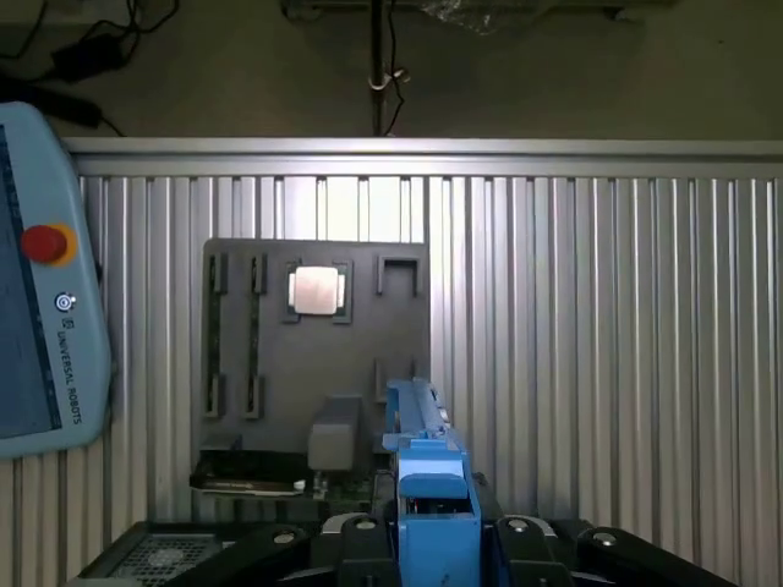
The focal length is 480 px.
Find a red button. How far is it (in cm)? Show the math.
Location: (44, 243)
Opposite edges: (44, 225), (44, 263)
Size in the image = 263 - 225 = 38 px
Actual size ≈ 3.0 cm
Distance from the camera = focal length * actual size / size in the image = 480 * 3.0 / 38 = 37.9 cm
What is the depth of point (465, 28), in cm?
129.6
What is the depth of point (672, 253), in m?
0.463
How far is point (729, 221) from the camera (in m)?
0.467
